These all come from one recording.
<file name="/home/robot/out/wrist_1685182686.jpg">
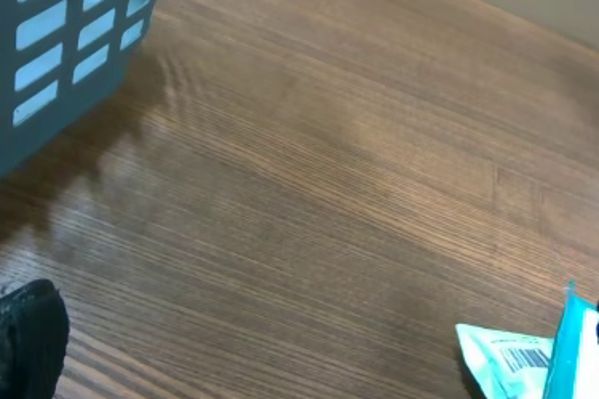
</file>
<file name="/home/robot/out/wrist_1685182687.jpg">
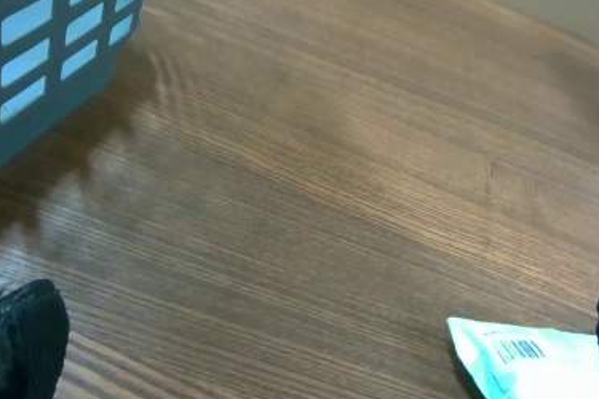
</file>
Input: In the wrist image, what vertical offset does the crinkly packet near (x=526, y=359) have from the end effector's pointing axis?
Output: 0.126 m down
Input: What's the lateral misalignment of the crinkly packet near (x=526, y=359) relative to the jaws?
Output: 0.087 m right
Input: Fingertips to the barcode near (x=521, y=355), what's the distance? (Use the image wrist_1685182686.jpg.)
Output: 0.190 m
